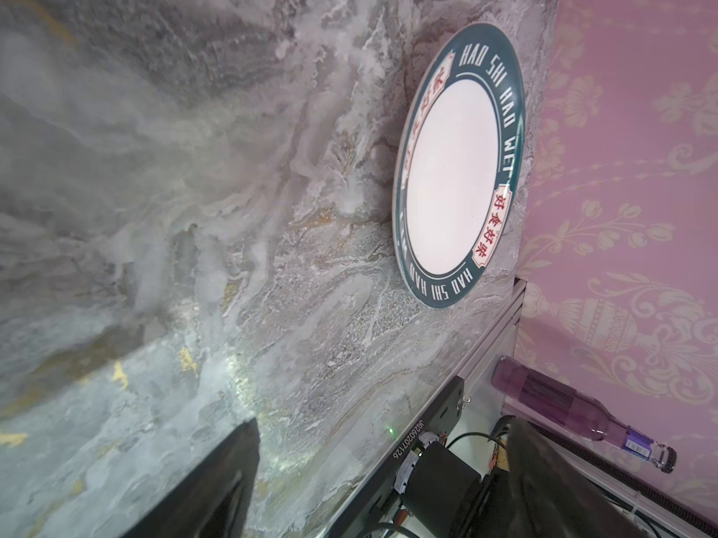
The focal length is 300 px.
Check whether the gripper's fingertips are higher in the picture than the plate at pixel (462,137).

no

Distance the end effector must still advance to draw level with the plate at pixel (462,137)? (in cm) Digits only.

18.0

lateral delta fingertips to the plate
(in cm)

right 6.0

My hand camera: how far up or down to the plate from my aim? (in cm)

up 6.5

